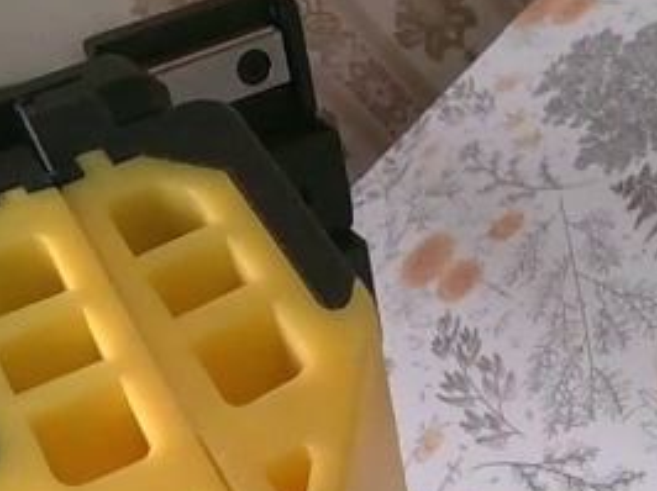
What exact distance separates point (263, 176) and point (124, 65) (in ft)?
0.110

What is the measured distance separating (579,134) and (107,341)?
473 millimetres

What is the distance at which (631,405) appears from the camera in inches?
15.40

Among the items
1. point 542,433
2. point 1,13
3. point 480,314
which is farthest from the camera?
point 480,314

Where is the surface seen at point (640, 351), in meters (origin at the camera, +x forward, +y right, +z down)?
(0.407, 0.132, 0.045)

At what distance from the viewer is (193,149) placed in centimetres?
12.5

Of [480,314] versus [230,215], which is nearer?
[230,215]

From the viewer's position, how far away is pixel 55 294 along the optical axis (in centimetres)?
11.7

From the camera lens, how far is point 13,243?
11.4cm

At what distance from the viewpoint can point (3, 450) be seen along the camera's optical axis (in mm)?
96

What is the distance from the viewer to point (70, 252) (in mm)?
113

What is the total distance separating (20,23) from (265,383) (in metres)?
0.071

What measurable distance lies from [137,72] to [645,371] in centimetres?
31.5

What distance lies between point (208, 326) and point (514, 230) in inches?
17.16

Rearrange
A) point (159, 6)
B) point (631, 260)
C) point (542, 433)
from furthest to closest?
point (159, 6), point (631, 260), point (542, 433)

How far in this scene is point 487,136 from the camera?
61.1 cm

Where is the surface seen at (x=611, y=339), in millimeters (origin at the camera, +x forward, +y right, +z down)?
(423, 124, 42)

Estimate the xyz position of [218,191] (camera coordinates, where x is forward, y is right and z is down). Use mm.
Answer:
(120, -14, -7)

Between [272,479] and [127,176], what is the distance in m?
0.046

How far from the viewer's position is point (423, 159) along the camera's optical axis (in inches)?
25.59

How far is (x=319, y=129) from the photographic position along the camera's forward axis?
6.61 inches

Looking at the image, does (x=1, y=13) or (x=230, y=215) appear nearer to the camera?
(x=230, y=215)

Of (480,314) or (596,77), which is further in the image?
(596,77)
